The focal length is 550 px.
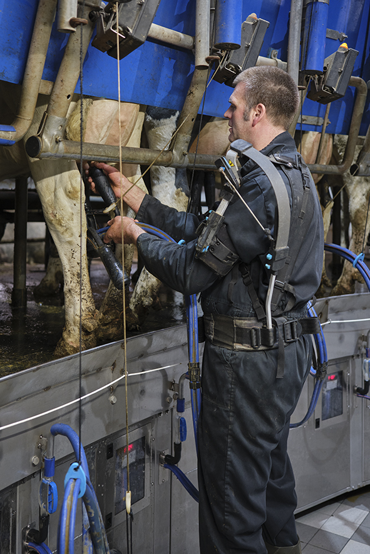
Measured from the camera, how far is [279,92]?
168cm

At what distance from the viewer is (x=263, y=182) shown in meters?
1.57

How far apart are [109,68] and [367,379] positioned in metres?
2.24

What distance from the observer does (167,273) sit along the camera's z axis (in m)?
1.66

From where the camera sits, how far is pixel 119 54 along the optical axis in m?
2.06

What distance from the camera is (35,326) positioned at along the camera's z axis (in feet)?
9.80

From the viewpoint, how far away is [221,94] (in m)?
2.79

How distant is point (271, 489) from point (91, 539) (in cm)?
78

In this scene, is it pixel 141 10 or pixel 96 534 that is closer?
pixel 96 534

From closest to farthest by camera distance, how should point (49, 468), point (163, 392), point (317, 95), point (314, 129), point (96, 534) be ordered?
point (96, 534) < point (49, 468) < point (163, 392) < point (317, 95) < point (314, 129)

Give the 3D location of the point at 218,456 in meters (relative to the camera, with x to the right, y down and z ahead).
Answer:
(0.10, 0.55, 1.68)

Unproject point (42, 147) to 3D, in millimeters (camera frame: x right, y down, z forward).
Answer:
(-525, -479, 2029)

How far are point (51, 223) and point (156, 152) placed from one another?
0.58 metres

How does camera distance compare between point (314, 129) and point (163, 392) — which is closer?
point (163, 392)

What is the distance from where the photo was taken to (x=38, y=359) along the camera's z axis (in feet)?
7.78

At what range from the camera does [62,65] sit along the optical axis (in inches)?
78.6

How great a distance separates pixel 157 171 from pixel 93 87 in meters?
0.98

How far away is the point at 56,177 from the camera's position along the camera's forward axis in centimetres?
246

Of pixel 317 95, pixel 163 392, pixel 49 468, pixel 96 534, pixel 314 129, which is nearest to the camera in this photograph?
pixel 96 534

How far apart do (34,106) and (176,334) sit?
1.06 metres

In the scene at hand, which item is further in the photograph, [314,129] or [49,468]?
[314,129]

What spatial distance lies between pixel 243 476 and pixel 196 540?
1081mm

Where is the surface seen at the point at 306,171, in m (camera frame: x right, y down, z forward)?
(0.38, -0.33, 1.72)
